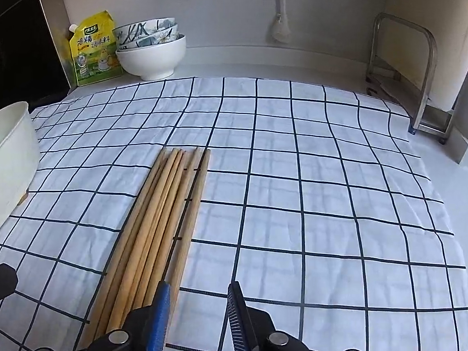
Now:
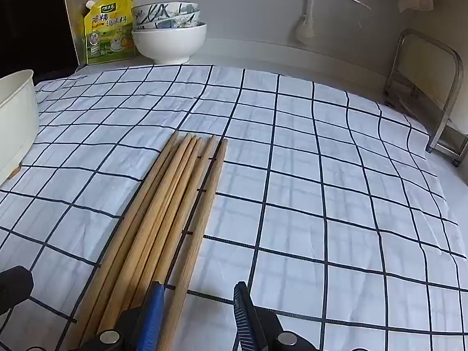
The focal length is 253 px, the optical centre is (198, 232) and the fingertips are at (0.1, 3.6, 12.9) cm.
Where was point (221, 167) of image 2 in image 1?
[205, 176]
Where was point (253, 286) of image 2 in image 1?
[236, 279]
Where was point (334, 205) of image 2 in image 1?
[312, 199]
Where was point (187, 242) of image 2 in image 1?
[177, 247]
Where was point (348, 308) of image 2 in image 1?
[326, 292]
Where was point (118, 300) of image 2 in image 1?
[122, 301]
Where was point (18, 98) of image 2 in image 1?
[18, 130]
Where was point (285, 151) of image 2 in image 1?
[264, 154]
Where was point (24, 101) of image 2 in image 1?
[24, 131]
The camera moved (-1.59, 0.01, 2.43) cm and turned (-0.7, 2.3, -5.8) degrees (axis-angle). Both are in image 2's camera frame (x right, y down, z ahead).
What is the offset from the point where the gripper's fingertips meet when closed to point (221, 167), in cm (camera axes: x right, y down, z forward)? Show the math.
In image 1: (205, 176)
Lens distortion: small
Without the rotation = (205, 176) rotated by (0.7, -2.3, 5.8) degrees = (201, 173)
Shift in x = 201 - 221 = -20 px
Pixels from centre = 201 - 198 = 3 px
Depth = (focal length * move right - pixels from centre * move ahead) / shift = (253 * (-1.59) - 3 * 2.43) / (-20) = (-402.27 - 7.29) / (-20) = -409.56 / (-20) = 20.5 cm
Right of the camera ≈ 1.9 cm
Down from the camera ≈ -5.4 cm
From the fingertips = (right, down, depth) - fingertips = (1.9, -5.4, 20.5) - (0.1, 3.6, 12.9) = (1.8, -9.0, 7.6) cm
Would closing now pinch that exact spot? no
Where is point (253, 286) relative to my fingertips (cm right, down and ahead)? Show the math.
In image 1: (236, 279)
Lens distortion: small
Without the rotation = (236, 279) rotated by (0.7, -2.3, 5.8) degrees = (221, 279)
Shift in x = 221 - 253 = -32 px
Pixels from centre = 221 - 198 = 23 px
Depth = (focal length * move right - pixels from centre * move ahead) / shift = (253 * (-1.59) - 23 * 2.43) / (-32) = (-402.27 - 55.89) / (-32) = -458.16 / (-32) = 14.3 cm
Right of the camera = (x - centre x) * depth / focal length = (253 - 198) * 14.3 / 253 = 3.1 cm
Down from the camera = (y - centre y) * depth / focal length = (286 - 232) * 14.3 / 253 = 3.1 cm
From the fingertips = (right, down, depth) - fingertips = (3.1, 3.1, 14.3) - (0.1, 3.6, 12.9) = (3.0, -0.5, 1.4) cm
Would closing now pinch that exact spot? maybe
